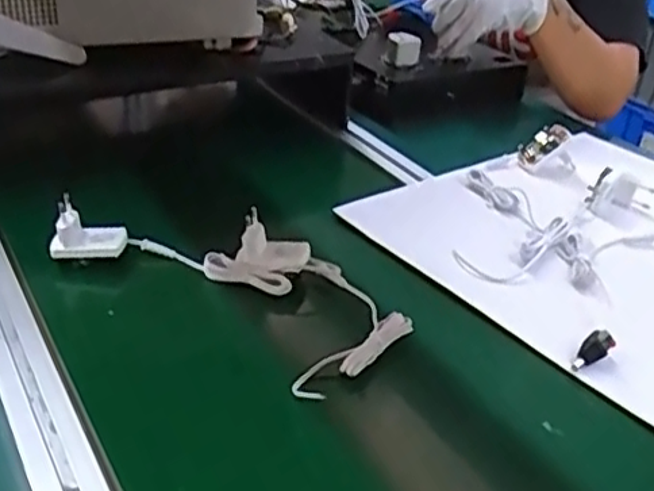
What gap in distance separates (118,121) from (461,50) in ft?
2.214

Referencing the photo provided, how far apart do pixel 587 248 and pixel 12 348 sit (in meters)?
0.502

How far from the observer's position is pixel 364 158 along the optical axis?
0.966m

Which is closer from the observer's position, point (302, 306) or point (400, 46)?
point (302, 306)

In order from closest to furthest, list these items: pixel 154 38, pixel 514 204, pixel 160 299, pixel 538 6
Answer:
pixel 160 299
pixel 514 204
pixel 154 38
pixel 538 6

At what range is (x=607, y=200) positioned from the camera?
2.715ft

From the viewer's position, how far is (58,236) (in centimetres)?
64.4

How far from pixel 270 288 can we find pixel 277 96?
1.098ft

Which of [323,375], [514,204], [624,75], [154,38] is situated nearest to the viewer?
[323,375]

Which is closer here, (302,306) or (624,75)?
(302,306)

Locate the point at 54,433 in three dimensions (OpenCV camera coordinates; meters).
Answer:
(-0.175, 0.121, 0.486)

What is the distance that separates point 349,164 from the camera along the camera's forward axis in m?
0.964

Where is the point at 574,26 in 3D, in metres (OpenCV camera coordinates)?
(0.322, -0.284, 1.004)

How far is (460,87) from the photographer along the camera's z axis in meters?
1.040

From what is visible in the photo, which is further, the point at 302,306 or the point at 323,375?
the point at 302,306

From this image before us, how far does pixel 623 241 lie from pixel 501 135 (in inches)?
14.95

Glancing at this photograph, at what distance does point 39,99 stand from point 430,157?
0.505m

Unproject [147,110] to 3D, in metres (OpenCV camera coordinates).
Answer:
(-0.365, -0.276, 1.550)

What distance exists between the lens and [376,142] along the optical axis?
1007 millimetres

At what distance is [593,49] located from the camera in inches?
41.21

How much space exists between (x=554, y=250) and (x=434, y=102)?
0.376m

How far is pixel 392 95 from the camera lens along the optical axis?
999mm

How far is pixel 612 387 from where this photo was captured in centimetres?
58.0
